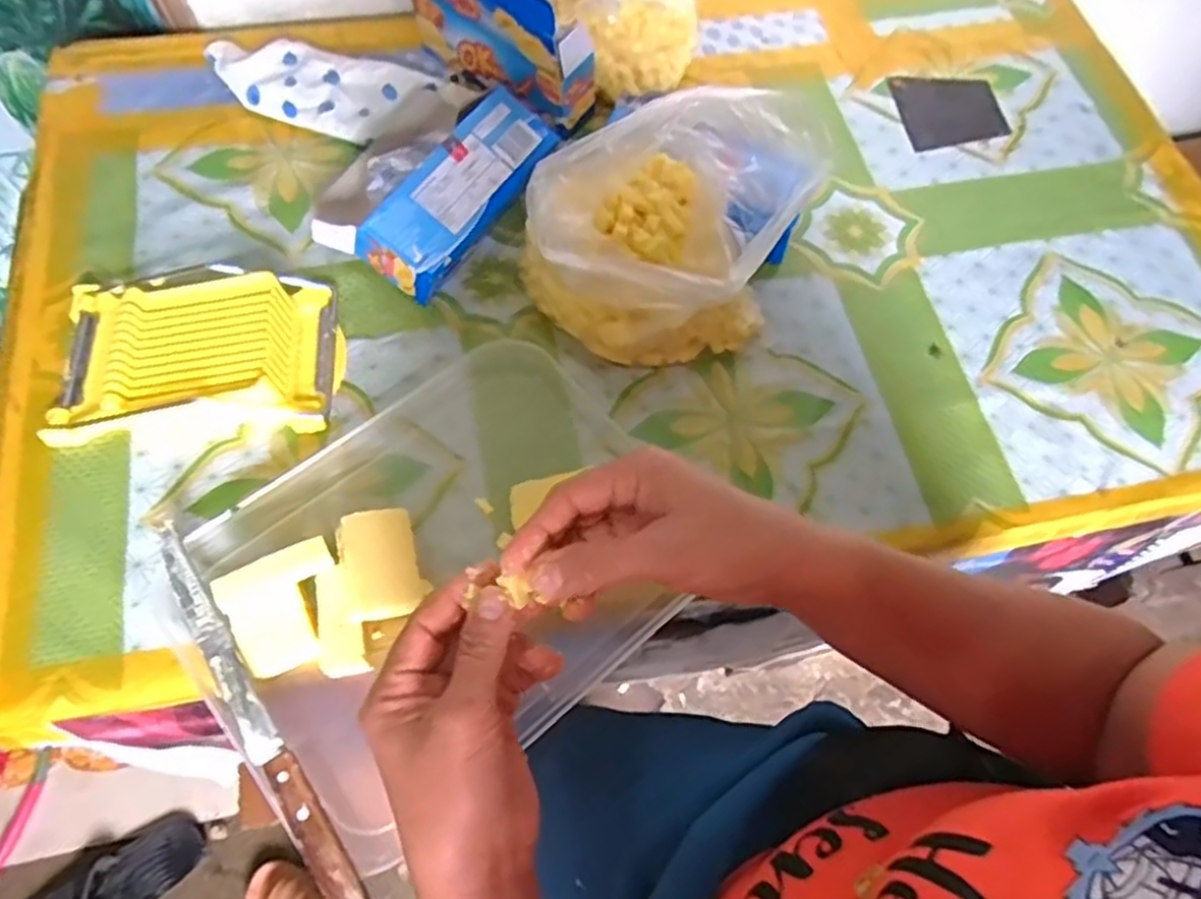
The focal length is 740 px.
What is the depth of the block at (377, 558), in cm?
47.7
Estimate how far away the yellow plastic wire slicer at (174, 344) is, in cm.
54.1
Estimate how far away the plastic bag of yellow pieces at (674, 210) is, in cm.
52.0
